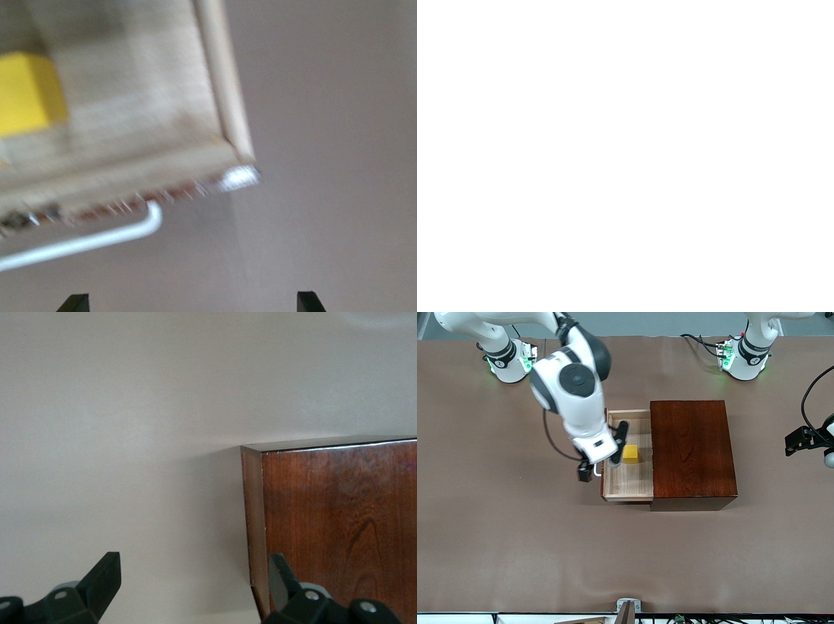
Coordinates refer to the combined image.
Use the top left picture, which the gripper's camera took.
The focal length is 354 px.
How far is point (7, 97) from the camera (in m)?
0.237
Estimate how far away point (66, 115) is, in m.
0.285
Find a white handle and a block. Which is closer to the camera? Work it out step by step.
White handle: at (61, 245), depth: about 41.9 cm
Block: at (8, 93), depth: about 23.7 cm
Depths: 23.7 < 41.9
Closer: block
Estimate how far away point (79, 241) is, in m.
0.419
